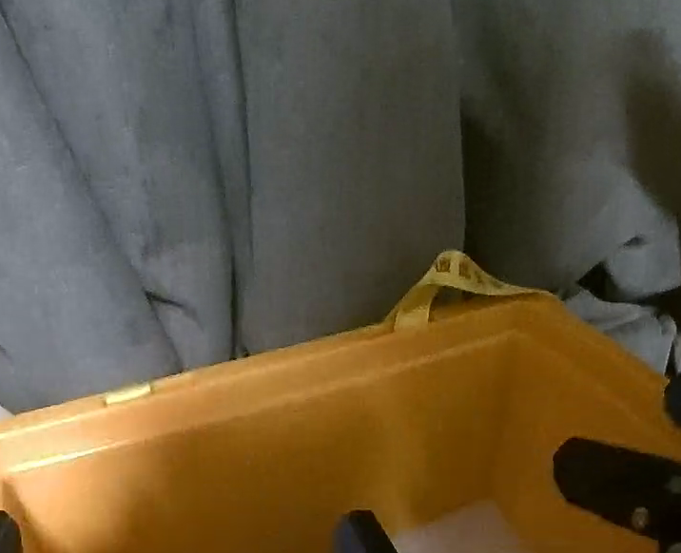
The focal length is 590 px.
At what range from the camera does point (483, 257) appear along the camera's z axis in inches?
15.46

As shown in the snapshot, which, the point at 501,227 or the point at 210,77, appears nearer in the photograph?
the point at 210,77

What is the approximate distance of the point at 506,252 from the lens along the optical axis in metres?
0.38

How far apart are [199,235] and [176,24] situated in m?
0.10

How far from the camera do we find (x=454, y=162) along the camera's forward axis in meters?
0.29

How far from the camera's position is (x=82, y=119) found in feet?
0.72

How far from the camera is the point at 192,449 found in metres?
0.23

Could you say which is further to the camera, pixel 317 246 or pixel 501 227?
pixel 501 227

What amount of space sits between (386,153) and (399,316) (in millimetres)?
74

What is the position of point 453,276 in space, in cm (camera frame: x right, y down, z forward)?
(5.3, -0.1, 26.9)

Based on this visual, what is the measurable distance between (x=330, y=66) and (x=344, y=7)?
0.085 ft

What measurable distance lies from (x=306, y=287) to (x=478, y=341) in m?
0.09

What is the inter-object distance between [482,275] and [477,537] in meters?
0.15

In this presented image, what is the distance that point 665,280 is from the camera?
379mm

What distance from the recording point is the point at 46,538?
8.28 inches

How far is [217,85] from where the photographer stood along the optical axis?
0.805 feet

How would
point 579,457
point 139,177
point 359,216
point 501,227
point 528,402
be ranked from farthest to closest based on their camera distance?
point 501,227 > point 528,402 > point 359,216 > point 139,177 > point 579,457

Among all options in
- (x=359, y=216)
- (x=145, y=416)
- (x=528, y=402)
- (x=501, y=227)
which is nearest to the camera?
(x=145, y=416)

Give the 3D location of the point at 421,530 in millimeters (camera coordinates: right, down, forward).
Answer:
(52, 140, 310)

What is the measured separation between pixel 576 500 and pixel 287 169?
0.17 meters

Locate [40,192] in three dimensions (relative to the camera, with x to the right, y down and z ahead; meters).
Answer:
(-0.119, -0.038, 0.214)

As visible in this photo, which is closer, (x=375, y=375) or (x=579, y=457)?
(x=579, y=457)

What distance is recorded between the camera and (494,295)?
0.964ft
